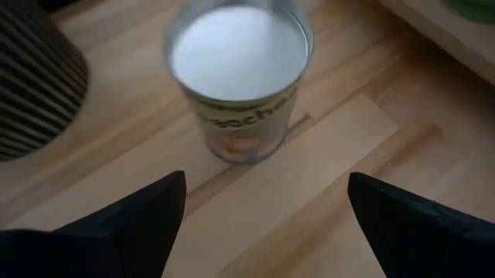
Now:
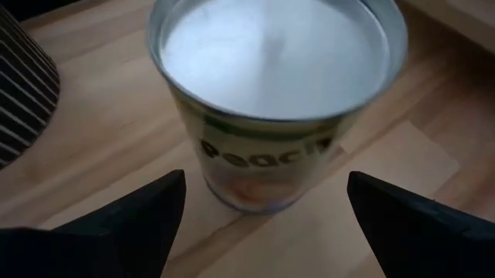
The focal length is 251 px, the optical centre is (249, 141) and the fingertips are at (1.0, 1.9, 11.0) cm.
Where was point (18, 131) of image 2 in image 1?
[58, 114]
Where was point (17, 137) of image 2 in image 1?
[56, 119]
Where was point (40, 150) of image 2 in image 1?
[79, 124]
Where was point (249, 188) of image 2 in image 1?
[232, 143]
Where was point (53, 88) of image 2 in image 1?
[84, 74]
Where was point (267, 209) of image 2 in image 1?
[248, 160]
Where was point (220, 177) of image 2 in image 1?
[212, 136]
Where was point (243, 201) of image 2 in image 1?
[231, 154]
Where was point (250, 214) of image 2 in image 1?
[237, 164]
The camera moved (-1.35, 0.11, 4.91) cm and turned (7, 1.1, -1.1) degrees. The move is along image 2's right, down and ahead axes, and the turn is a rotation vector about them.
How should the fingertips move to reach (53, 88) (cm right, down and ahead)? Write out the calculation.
Match in image 1: (84, 74)
Lens distortion: small
With the camera's turn undone = (84, 74) rotated by (-7, -1.1, 1.1) degrees = (82, 102)
Disparity in x = 82 - 53 = 29 px
Pixels from centre = 82 - 249 = -167 px
Depth = (focal length · move right - pixels from centre · move ahead) / disparity = (251 · (-1.35) - (-167) · 4.91) / 29 = (-338.85 - (-819.97)) / 29 = 481.12 / 29 = 16.6 cm
Right of the camera ≈ -13.1 cm
Down from the camera ≈ -3.6 cm
From the fingertips = (right, down, depth) - fingertips = (-13.1, -3.6, 16.6) - (1.0, 1.9, 11.0) = (-14.1, -5.5, 5.6) cm
Would closing now pinch that exact spot? no
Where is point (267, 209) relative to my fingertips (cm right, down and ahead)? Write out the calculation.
Match in image 1: (248, 160)
Lens distortion: small
With the camera's turn undone = (248, 160) rotated by (-7, -1.1, 1.1) degrees = (242, 191)
Disparity in x = 242 - 267 = -25 px
Pixels from centre = 242 - 249 = -7 px
Depth = (focal length · move right - pixels from centre · move ahead) / disparity = (251 · (-1.35) - (-7) · 4.91) / (-25) = (-338.85 - (-34.37)) / (-25) = -304.48 / (-25) = 12.2 cm
Right of the camera = (x - centre x) · depth / focal length = (267 - 249) · 12.2 / 251 = 0.9 cm
Down from the camera = (y - centre y) · depth / focal length = (209 - 141) · 12.2 / 251 = 3.3 cm
From the fingertips = (right, down, depth) - fingertips = (0.9, 3.3, 12.2) - (1.0, 1.9, 11.0) = (-0.1, 1.4, 1.2) cm
Would closing now pinch that exact spot? maybe
